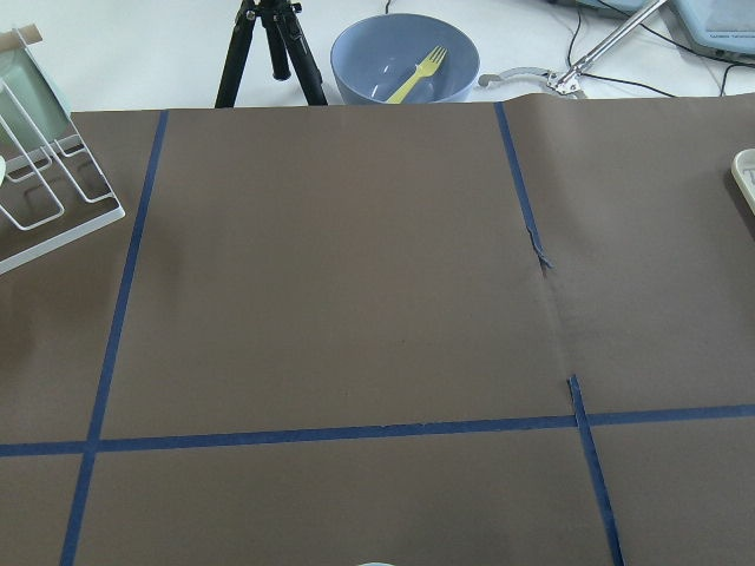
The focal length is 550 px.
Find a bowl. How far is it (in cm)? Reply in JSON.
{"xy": [379, 52], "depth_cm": 77.7}
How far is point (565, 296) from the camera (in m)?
0.522
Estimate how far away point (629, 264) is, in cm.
54.2
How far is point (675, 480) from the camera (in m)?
0.432
